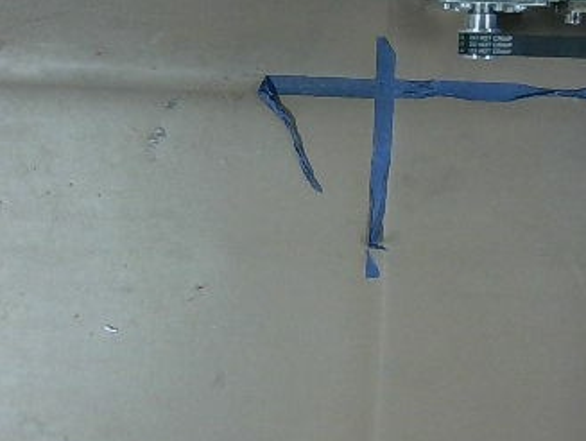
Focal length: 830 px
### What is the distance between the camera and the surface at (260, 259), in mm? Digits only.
453

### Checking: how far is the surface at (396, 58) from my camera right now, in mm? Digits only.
427

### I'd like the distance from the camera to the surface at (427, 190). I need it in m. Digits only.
0.440

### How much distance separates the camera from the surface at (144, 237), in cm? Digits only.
45.4

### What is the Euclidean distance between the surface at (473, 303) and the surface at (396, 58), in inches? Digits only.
5.5

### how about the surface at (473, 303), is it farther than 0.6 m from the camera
No.

